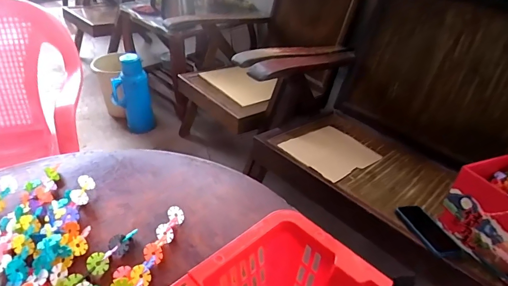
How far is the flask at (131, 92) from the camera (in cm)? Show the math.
Edges: (123, 54), (137, 133)
Physical size across the view ≈ 37.0 cm
Size in the image = √((137 - 123)² + (133 - 54)²) = 80 px
Focal length ≈ 370 px
Distance = focal length · physical size / size in the image = 370 · 37.0 / 80 = 171.1 cm
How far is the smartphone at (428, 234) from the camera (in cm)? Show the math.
Edges: (402, 206), (453, 257)
Physical size across the view ≈ 18.5 cm
Size in the image = √((453 - 402)² + (257 - 206)²) = 72 px
Distance = focal length · physical size / size in the image = 370 · 18.5 / 72 = 95.1 cm
